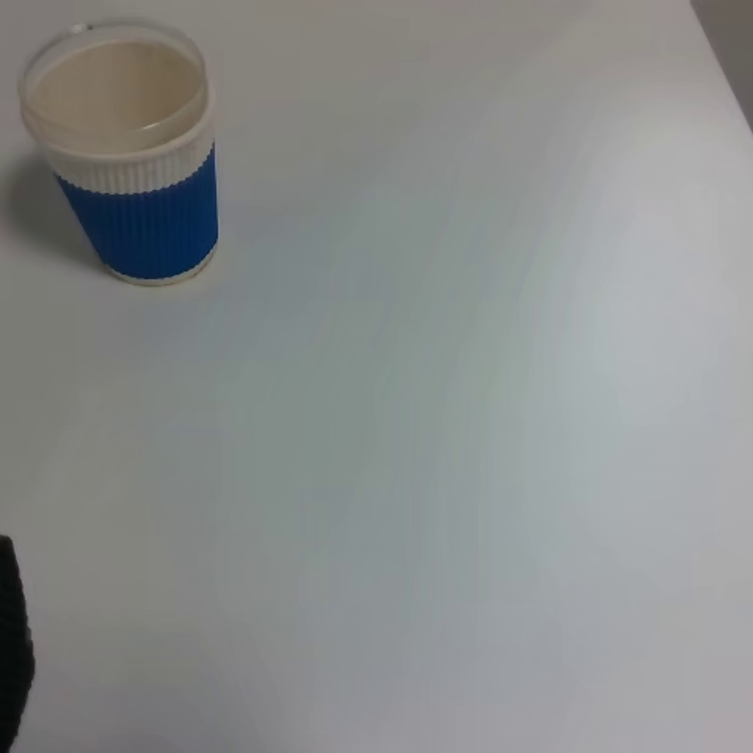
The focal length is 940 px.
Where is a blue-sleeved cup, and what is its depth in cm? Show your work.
Pixel: (135, 157)
Edges: (50, 166), (214, 139)
Apparent size = √((214 − 50)² + (166 − 139)²) = 166 px
Actual size ≈ 6.9 cm
Depth = focal length × actual size / apparent size = 940 × 6.9 / 166 = 39.1 cm
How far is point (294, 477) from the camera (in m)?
0.407
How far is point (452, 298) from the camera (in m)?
0.471
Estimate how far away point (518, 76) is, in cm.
57.3
